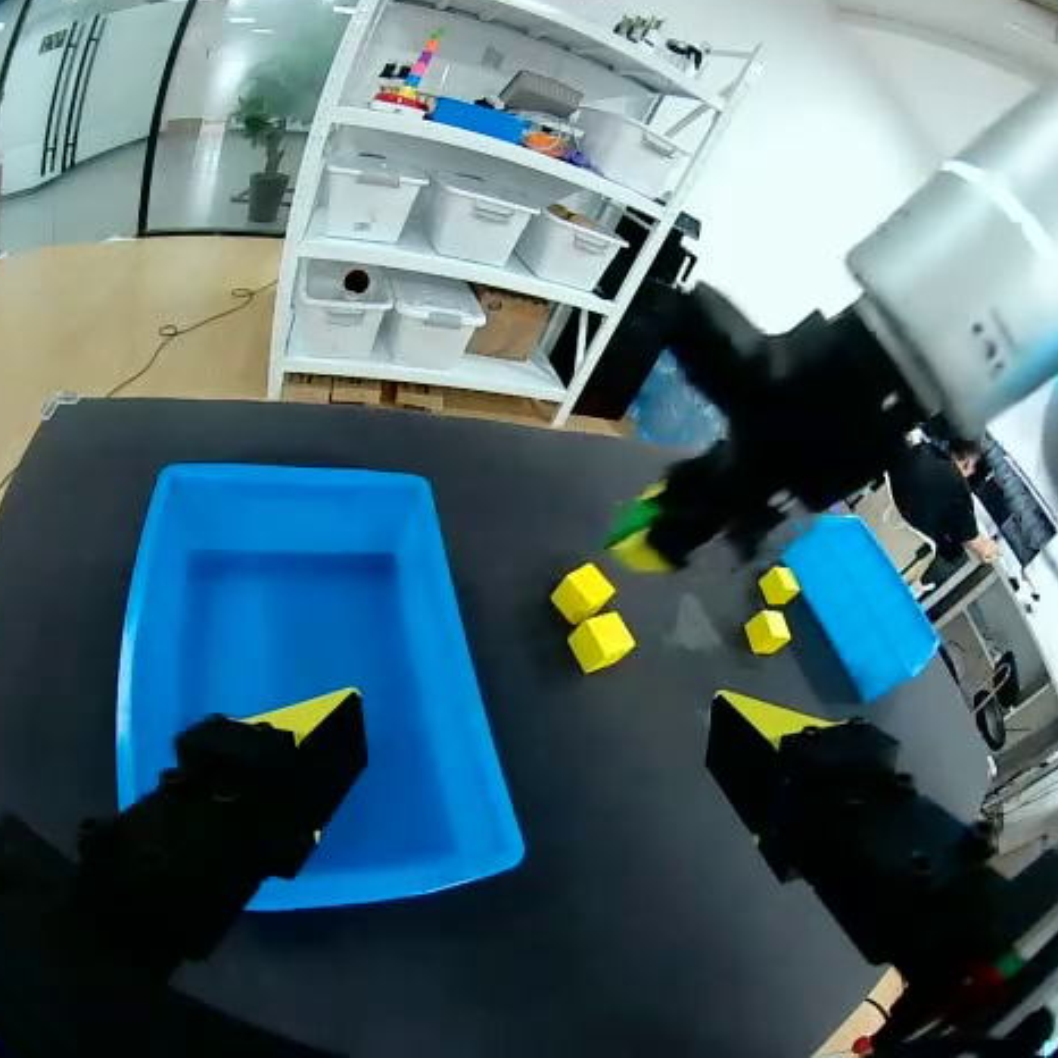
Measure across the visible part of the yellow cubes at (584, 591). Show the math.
True span ≈ 4.1 cm
Edges: (560, 610), (603, 577)
Apparent span = √((603 - 560)² + (610 - 577)²) = 54 px
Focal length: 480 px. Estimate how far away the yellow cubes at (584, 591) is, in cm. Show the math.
Distance = focal length · true span / apparent span = 480 · 4.1 / 54 = 36.4 cm
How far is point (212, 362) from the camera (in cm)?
133.6
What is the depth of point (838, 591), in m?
0.465
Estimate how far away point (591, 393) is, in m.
1.954
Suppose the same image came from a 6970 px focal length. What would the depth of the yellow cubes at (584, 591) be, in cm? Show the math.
Distance = focal length · true span / apparent span = 6970 · 4.1 / 54 = 529.2 cm
